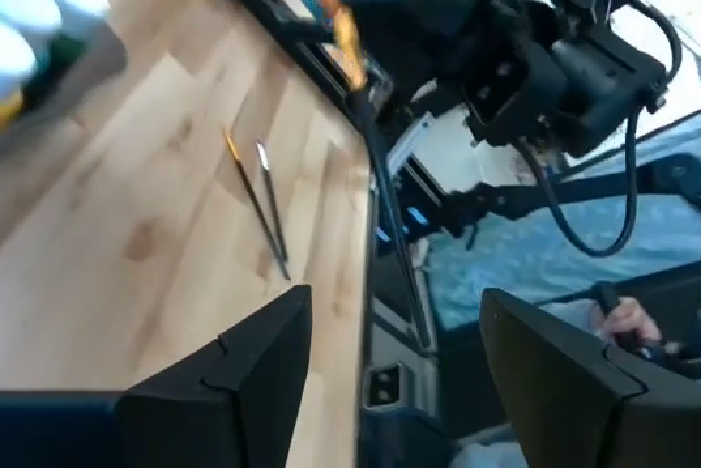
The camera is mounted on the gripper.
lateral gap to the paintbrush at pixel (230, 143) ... 139 millimetres to the left
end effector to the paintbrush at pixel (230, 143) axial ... 335 millimetres
